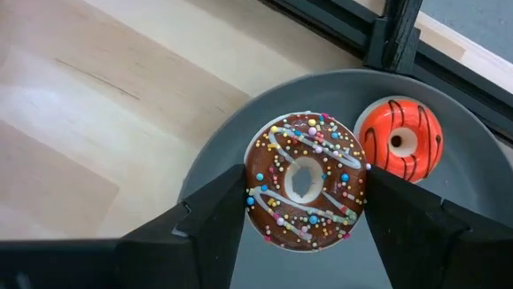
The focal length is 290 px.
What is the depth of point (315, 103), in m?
0.17
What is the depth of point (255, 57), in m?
0.17
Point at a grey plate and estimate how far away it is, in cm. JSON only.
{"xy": [473, 180], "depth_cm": 16.9}
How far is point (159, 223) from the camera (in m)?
0.06
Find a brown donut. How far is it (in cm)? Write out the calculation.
Position in the image: (304, 141)
Edge pixels: (304, 113), (310, 250)
Apparent span = √((310 − 304)² + (250 − 113)²) = 137 px
Real span ≈ 4.6 cm
Distance = focal length × real span / apparent span = 290 × 4.6 / 137 = 9.7 cm
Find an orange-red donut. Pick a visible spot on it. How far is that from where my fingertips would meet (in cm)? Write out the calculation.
Where the fingertips would meet: at (309, 179), depth ≈ 10.9 cm
Orange-red donut: at (399, 131), depth ≈ 15.9 cm
Forward = object depth − fingertip depth = 15.9 − 10.9 = 5.0 cm
Right of the fingertips ≈ 5.5 cm
Down from the fingertips ≈ -1.8 cm
Total distance = √(forward² + right² + down²) = √(5.0² + 5.5² + (-1.8)²) = 7.6 cm
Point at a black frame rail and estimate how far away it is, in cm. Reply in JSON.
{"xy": [376, 37], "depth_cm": 15.0}
